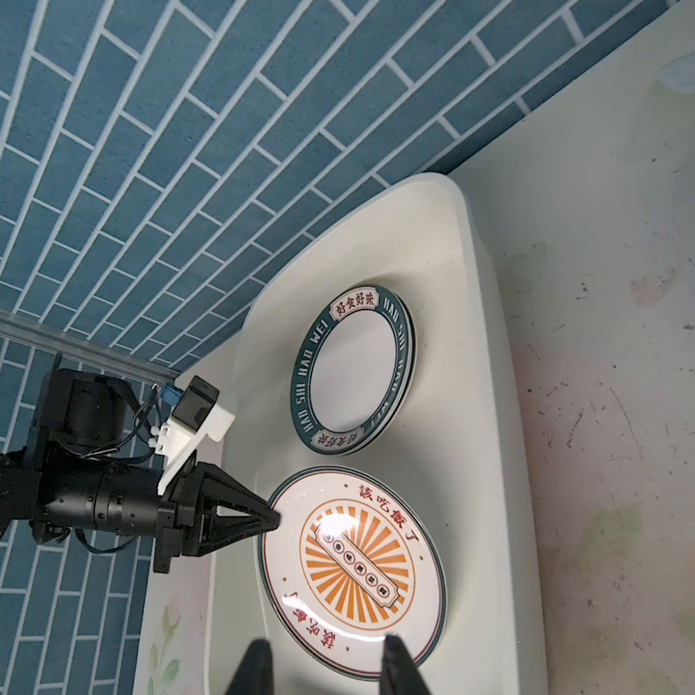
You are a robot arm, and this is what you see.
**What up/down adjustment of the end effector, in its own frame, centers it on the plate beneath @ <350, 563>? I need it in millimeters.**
The TCP, moving up or down in gripper coordinates to center on the plate beneath @ <350, 563>, needs to go 219 millimeters down.

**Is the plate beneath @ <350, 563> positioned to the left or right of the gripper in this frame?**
To line up with the plate beneath @ <350, 563>, the gripper must shift right.

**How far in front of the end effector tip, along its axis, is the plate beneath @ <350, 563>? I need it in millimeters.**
Along the gripper's pointing direction, the plate beneath @ <350, 563> lies ahead of the fingertips by 239 millimeters.

